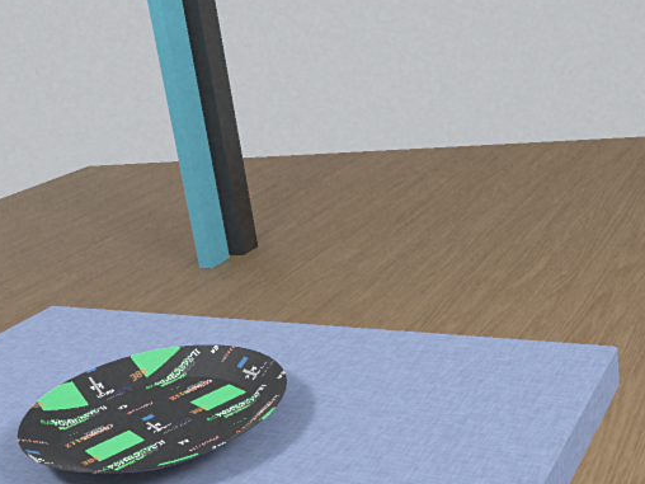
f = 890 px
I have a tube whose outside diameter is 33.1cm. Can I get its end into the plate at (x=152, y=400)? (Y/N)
N
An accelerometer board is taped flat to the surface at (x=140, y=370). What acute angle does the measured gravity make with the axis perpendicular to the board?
31 degrees
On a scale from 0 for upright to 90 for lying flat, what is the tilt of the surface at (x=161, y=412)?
90 degrees
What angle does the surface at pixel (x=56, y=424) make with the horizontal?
31 degrees
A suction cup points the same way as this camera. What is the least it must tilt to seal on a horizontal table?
74 degrees
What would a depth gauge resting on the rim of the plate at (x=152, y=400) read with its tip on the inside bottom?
1.4cm
